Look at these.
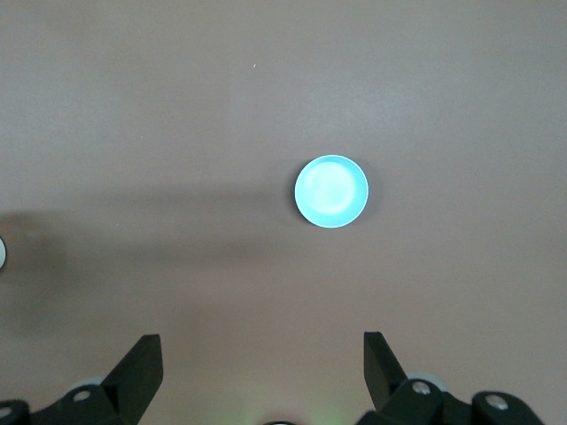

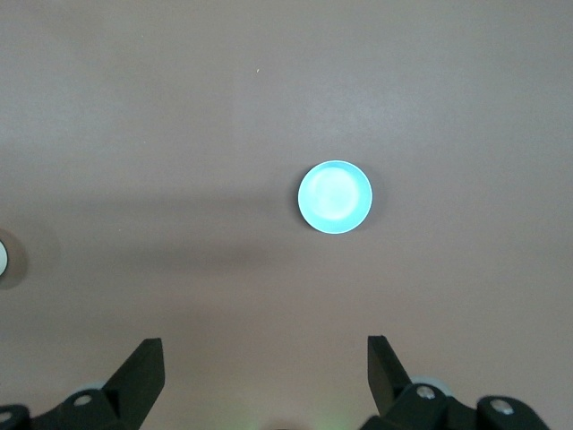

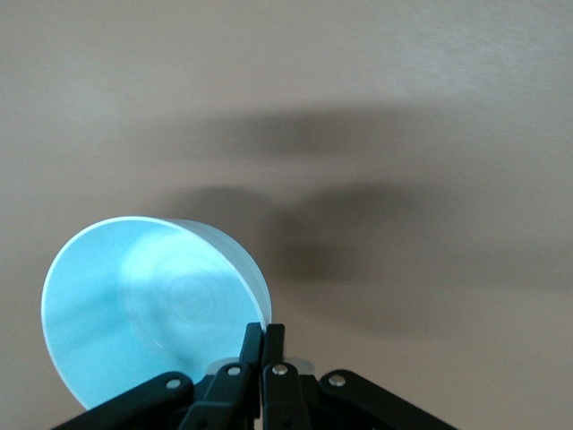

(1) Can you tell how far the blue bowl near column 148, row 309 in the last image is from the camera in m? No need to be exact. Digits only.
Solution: 0.20
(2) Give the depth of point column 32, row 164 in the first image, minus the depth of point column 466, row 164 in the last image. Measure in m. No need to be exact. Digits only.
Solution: 0.39
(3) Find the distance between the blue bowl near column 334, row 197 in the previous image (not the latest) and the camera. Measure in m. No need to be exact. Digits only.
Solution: 0.60
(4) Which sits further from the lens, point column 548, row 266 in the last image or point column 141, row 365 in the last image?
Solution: point column 548, row 266 in the last image
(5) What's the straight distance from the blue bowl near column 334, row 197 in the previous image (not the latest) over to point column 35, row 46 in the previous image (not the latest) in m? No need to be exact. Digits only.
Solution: 0.56
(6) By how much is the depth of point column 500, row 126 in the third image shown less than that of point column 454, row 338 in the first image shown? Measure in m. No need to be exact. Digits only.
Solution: 0.45
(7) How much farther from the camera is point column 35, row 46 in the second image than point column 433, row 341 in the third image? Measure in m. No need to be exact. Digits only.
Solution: 0.32
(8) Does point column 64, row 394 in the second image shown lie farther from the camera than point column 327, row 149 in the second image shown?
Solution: Yes.
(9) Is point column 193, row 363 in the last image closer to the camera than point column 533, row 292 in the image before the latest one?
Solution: Yes.
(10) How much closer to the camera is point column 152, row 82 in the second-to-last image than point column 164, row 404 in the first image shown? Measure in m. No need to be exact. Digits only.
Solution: 0.12
